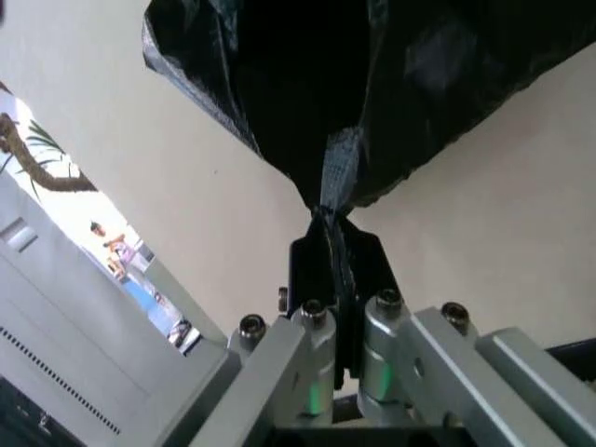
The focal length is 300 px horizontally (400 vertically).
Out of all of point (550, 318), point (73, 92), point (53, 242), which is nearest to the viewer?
point (550, 318)

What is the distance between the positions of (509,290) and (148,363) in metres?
1.171

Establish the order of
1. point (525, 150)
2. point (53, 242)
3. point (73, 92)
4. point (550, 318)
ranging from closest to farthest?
point (525, 150)
point (550, 318)
point (73, 92)
point (53, 242)

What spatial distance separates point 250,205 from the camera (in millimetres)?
488

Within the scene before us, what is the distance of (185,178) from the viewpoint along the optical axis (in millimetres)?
511

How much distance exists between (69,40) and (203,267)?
35.4 centimetres

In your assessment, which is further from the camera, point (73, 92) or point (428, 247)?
point (73, 92)

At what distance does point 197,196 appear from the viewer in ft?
1.713

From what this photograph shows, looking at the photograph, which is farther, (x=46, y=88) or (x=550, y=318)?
(x=46, y=88)

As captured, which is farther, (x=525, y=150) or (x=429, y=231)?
(x=429, y=231)

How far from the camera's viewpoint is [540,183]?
32.0 cm

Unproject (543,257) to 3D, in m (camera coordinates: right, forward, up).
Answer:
(0.295, 0.355, -0.029)

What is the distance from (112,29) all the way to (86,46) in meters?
0.065

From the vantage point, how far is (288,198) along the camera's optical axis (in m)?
0.453

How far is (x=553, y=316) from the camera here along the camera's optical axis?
386 millimetres

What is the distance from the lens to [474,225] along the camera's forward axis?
1.208ft

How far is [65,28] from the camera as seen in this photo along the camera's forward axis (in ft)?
1.456

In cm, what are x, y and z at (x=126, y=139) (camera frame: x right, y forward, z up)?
(-28.9, 51.5, 11.0)

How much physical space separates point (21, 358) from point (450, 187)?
4.089 ft

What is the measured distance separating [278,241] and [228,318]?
25.1 centimetres

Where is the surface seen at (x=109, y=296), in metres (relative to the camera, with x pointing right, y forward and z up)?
(-0.675, 1.094, -0.195)

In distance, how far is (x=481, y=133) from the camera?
0.318 meters

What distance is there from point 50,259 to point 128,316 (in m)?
0.284
